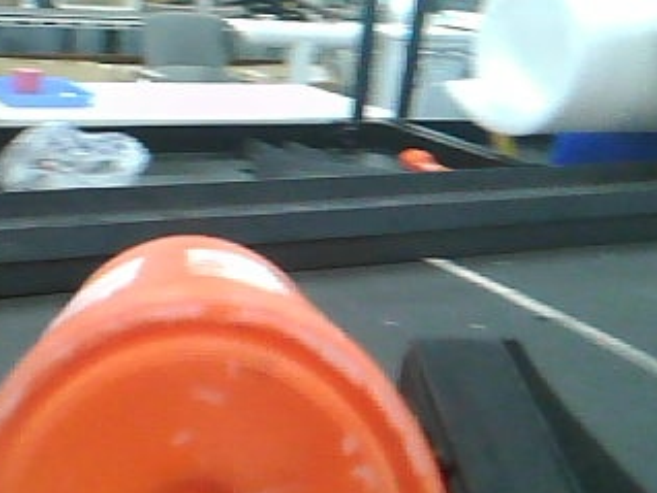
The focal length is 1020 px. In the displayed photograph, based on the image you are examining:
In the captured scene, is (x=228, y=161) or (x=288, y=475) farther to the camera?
(x=228, y=161)

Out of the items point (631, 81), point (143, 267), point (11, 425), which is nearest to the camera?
point (11, 425)

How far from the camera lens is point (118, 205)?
118.6 cm

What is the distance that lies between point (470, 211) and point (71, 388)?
1096 mm

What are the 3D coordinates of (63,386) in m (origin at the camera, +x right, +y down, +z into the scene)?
(-0.023, 0.012, 0.090)

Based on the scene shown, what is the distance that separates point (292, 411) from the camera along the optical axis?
93mm

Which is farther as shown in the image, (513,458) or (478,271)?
(478,271)

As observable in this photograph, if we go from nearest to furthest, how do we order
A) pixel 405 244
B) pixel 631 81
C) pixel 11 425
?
pixel 11 425, pixel 405 244, pixel 631 81

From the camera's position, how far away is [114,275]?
0.126 m

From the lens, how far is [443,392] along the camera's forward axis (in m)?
0.104

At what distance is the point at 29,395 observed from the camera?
3.55 inches

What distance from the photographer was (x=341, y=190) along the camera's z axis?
134.8cm

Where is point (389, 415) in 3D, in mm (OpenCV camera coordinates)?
(5, 15, 94)

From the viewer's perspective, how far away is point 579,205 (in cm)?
127.7

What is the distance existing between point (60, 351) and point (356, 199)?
128.3cm

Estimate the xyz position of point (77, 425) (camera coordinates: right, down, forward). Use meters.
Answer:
(-0.022, 0.016, 0.090)

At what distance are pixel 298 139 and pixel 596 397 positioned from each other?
1.344m

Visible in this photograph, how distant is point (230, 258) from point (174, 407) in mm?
29

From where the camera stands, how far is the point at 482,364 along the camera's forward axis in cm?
11.0

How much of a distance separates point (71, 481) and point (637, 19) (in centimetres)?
179.2

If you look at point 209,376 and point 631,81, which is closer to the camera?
point 209,376

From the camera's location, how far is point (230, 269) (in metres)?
0.107
